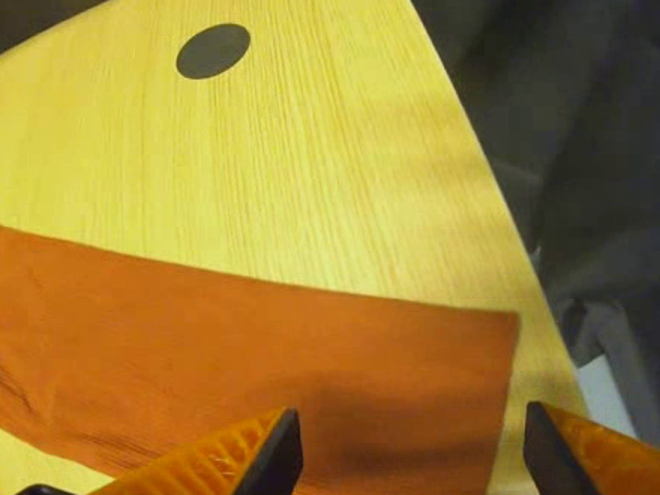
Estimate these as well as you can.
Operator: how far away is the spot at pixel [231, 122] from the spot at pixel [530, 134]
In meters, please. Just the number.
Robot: 0.547
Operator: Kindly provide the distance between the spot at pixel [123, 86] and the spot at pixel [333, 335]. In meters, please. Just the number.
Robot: 0.253
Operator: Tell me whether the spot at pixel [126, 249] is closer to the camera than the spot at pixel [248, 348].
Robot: No.
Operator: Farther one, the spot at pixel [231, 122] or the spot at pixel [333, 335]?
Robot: spot at pixel [231, 122]
